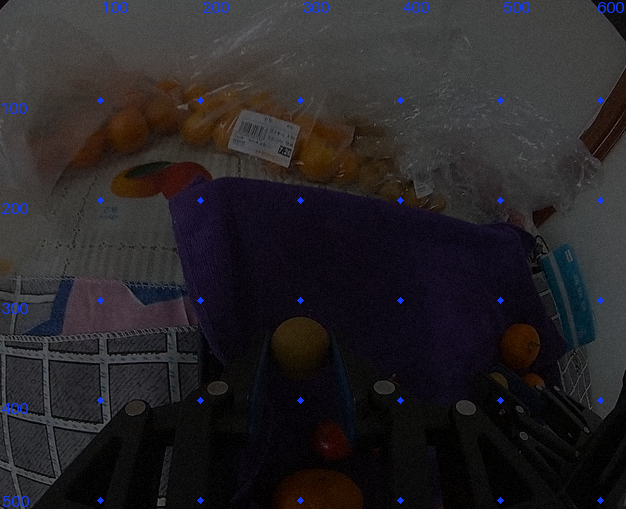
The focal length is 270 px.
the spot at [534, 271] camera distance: 302mm
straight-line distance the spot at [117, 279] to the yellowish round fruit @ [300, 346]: 116mm
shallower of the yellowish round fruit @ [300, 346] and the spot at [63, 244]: The yellowish round fruit @ [300, 346]
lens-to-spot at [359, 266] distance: 194mm
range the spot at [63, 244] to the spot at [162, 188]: 85mm
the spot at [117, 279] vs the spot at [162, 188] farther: The spot at [162, 188]
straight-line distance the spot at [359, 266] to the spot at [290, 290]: 57mm
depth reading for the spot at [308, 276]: 174mm
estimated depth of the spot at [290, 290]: 165mm
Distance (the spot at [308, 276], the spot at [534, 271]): 351mm
